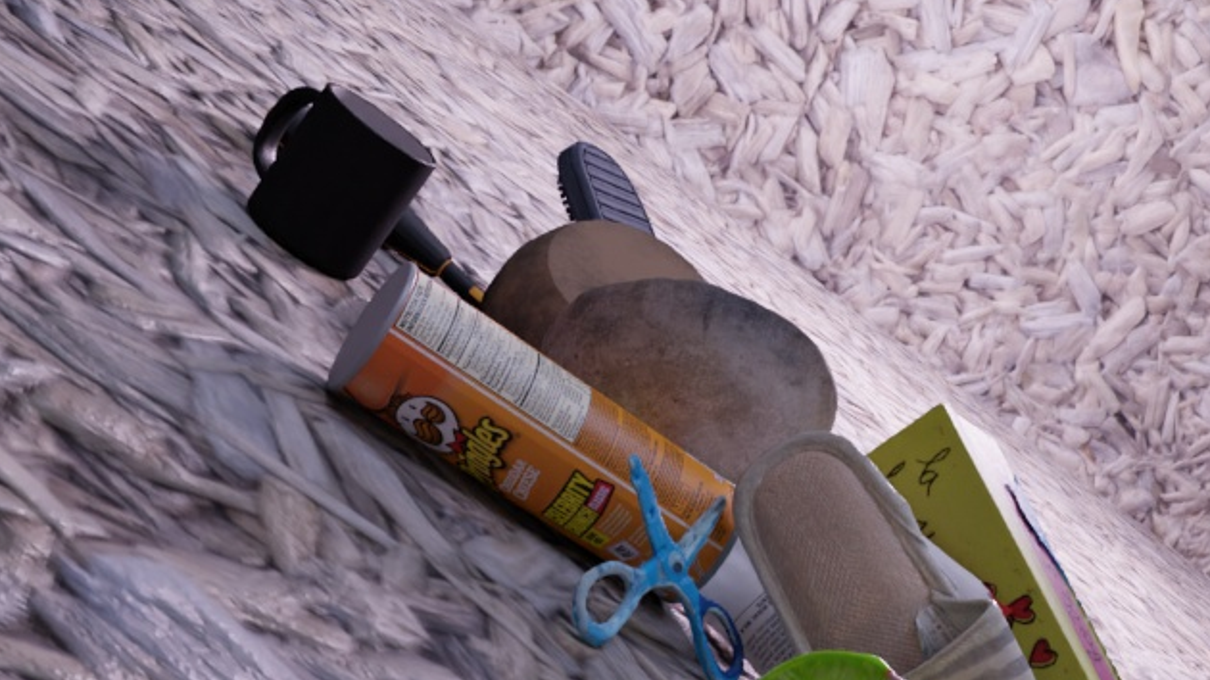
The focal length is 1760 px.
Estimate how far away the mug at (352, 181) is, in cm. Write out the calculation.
Edge pixels: (377, 106), (280, 247)
Actual span ≈ 10.3 cm
Span in the image = √((377 − 280)² + (247 − 106)²) = 171 px
Depth = focal length × actual span / span in the image = 1760 × 10.3 / 171 = 106.0 cm
